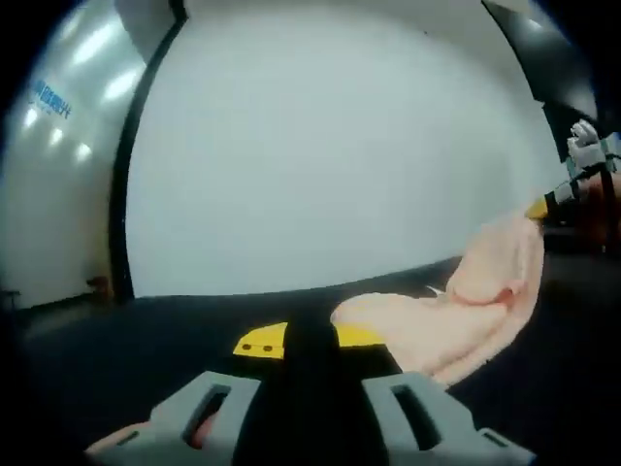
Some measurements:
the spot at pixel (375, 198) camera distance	619 millimetres
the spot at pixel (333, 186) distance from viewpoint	596 millimetres
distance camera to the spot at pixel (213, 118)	538 millimetres
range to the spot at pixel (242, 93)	555 millimetres
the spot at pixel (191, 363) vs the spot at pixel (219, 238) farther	The spot at pixel (219, 238)
